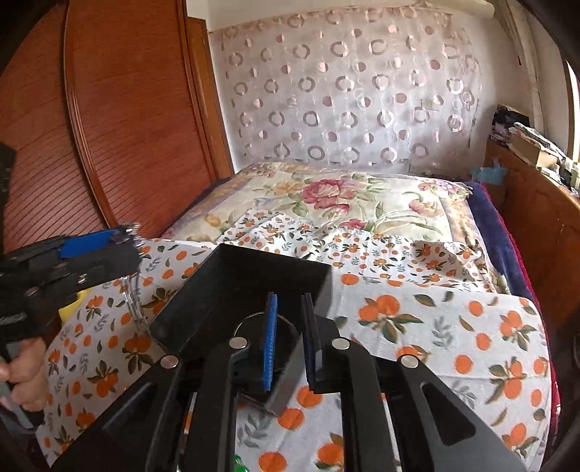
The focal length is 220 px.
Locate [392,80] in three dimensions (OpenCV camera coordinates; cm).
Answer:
(81.3, -128.5, 125.2)

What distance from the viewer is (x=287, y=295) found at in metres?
0.219

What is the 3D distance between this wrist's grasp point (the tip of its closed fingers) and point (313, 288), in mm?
73

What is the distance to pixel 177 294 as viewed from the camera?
187 mm

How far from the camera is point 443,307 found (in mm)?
188

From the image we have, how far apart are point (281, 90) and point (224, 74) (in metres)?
0.623

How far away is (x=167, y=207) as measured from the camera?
963 mm

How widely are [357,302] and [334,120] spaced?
1.835 m

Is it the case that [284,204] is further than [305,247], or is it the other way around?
[284,204]

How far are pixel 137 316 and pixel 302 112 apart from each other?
1.936 metres

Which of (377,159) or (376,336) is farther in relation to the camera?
(377,159)

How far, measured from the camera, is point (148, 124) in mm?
756

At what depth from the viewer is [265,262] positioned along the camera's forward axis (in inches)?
8.58

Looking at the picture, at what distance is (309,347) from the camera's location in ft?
0.249

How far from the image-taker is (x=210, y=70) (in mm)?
1560

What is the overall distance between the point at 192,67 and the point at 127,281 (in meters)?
1.214

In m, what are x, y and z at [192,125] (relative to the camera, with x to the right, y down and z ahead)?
(-0.526, -0.654, 1.012)

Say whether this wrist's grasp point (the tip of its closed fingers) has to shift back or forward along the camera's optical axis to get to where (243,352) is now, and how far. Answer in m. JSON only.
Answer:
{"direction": "back", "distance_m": 0.058}

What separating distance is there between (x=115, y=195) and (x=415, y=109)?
2.030 meters

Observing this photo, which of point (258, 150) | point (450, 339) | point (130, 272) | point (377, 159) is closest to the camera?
point (130, 272)

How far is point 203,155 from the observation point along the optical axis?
1153mm

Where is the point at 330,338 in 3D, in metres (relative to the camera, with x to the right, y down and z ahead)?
(0.016, 0.036, 0.081)

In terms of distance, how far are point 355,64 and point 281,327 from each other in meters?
1.923

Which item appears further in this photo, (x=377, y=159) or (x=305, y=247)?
(x=377, y=159)

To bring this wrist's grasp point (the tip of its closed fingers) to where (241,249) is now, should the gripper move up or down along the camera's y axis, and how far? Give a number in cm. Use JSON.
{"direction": "up", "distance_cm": 3.1}

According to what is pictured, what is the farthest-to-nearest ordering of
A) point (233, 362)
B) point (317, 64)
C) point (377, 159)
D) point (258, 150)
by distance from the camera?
1. point (258, 150)
2. point (377, 159)
3. point (317, 64)
4. point (233, 362)

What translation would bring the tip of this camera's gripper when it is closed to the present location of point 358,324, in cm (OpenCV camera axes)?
(6.6, 4.0, 7.0)
